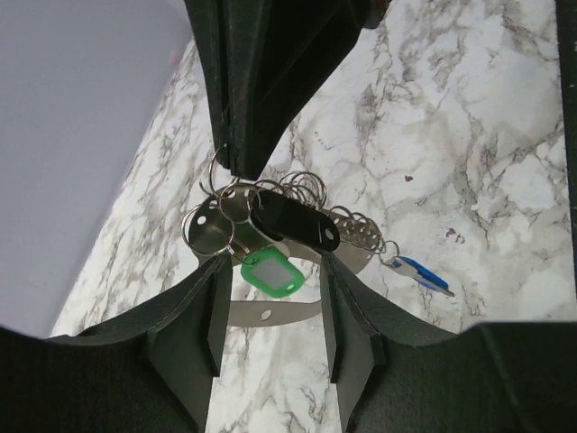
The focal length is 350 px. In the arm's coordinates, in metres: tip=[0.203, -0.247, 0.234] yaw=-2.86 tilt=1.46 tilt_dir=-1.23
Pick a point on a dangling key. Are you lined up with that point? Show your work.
Dangling key: at (283, 218)
Spot straight below the gripper: (407, 358)
Offset right in the image ~ 0.004 m
Offset up in the image ~ 0.023 m
Image right, in the arm's axes = (cos(yaw), sin(yaw)) = (cos(-2.86), sin(-2.86)) = (-0.961, -0.278)
Image up, in the arm's axes = (-sin(yaw), cos(yaw)) = (0.278, -0.961)
Move = offset right * image right + offset up * image up = 0.004 * (-0.961, -0.278) + 0.023 * (0.278, -0.961) = (0.003, -0.023) m
Target = tip + move = (0.203, -0.247) + (0.003, -0.023) = (0.206, -0.270) m
Length of the move = sqrt(0.003**2 + (-0.023)**2) = 0.023 m
Lined up (within 0.02 m)? 0.023 >= 0.02, so no
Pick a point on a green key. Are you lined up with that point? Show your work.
Green key: at (269, 272)
Spot straight below the gripper: (407, 358)
Offset right in the image ~ -0.016 m
Offset up in the image ~ 0.008 m
Image right, in the arm's axes = (cos(yaw), sin(yaw)) = (cos(-2.86), sin(-2.86)) = (-0.961, -0.278)
Image up, in the arm's axes = (-sin(yaw), cos(yaw)) = (0.278, -0.961)
Move = offset right * image right + offset up * image up = -0.016 * (-0.961, -0.278) + 0.008 * (0.278, -0.961) = (0.018, -0.003) m
Target = tip + move = (0.203, -0.247) + (0.018, -0.003) = (0.221, -0.250) m
Length of the move = sqrt(0.018**2 + (-0.003)**2) = 0.018 m
Lined up (within 0.02 m)? 0.018 < 0.02, so yes
